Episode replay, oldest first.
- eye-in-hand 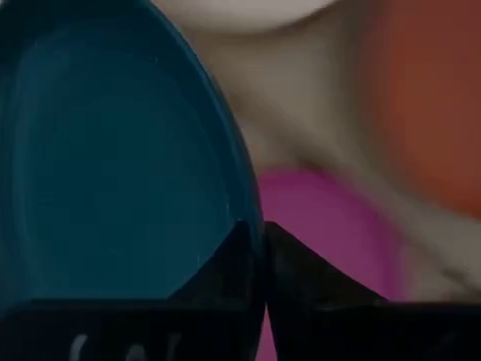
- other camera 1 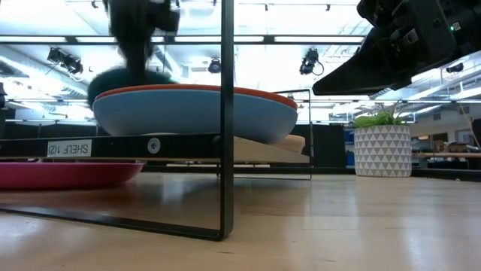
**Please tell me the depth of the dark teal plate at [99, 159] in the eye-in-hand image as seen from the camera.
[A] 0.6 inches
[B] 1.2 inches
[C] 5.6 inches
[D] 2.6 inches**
C

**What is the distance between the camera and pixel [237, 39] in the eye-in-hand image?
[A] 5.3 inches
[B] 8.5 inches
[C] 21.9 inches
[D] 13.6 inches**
B

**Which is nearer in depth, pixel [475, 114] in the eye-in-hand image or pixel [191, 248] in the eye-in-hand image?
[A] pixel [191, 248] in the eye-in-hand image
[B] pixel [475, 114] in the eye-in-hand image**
A

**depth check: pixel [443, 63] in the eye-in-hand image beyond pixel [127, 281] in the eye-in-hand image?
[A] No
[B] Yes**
B

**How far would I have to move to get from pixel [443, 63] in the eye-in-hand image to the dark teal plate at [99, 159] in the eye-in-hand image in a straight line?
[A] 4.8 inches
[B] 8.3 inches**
B

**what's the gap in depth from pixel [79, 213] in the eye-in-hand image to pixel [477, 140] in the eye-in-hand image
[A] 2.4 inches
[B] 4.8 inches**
A

